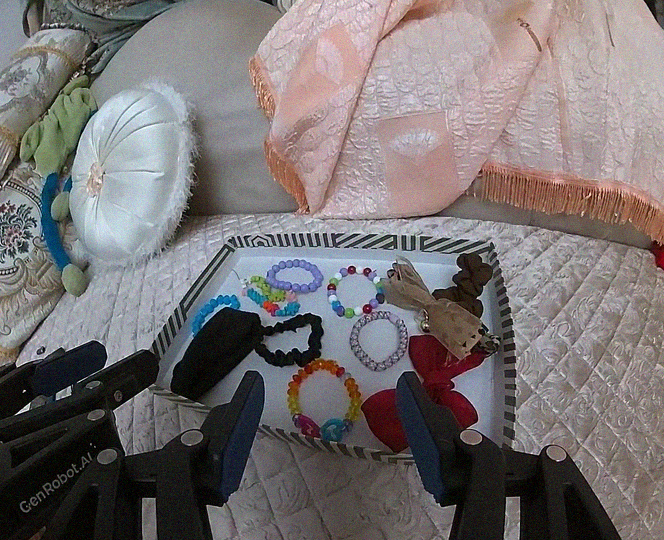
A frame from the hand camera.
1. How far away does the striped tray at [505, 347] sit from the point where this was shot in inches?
8.2
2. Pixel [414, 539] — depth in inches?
5.2
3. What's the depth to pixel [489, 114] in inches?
11.4
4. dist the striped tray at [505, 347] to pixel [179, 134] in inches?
21.6
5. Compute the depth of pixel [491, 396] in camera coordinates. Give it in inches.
7.9
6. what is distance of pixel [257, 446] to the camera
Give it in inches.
8.2
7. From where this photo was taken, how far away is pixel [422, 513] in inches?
5.7
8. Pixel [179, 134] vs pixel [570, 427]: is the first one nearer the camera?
no
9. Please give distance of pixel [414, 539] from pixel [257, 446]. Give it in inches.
5.6
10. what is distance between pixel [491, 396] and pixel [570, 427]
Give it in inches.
3.2
